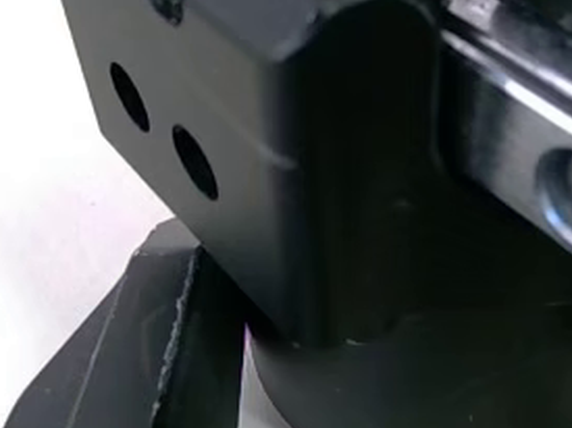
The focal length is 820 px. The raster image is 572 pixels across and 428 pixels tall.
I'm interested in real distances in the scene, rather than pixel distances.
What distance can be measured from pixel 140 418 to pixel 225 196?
18 mm

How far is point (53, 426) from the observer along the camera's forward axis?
0.064 metres

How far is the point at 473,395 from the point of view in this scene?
0.268ft

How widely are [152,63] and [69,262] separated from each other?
6.7 cm

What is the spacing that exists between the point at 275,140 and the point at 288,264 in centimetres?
1.0

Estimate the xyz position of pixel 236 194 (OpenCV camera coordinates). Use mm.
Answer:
(-4, -2, 61)

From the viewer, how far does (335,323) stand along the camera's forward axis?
0.063 metres

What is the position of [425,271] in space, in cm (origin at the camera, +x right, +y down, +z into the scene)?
(1.1, 0.4, 6.4)

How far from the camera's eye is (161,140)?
6.8 cm

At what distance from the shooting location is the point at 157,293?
2.88 inches

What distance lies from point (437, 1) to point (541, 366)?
41mm

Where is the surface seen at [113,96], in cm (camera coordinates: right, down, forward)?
(-1.5, -1.0, 7.2)

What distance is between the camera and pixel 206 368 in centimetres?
7.3

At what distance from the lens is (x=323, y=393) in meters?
0.089

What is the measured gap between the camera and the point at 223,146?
0.059 metres

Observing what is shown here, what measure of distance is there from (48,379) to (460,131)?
3.8 cm

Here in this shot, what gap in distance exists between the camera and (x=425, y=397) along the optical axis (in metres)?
0.082
